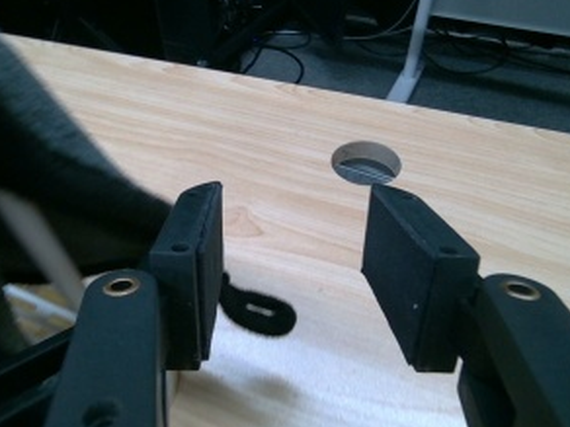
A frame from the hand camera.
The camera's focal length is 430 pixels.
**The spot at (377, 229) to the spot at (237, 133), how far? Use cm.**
25.7 cm

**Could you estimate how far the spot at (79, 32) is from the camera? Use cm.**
132.8 cm

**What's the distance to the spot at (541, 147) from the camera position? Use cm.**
32.0 cm

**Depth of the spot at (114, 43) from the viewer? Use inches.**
55.9 in

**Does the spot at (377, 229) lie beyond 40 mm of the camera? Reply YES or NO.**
YES

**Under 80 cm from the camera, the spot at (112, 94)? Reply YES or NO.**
YES

